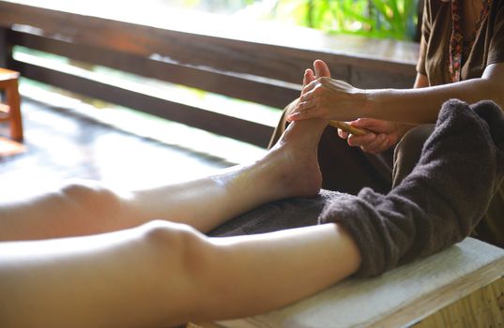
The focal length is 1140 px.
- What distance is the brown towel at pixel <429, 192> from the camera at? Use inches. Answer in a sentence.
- The brown towel at pixel <429, 192> appears at a camera distance of 86.1 in.
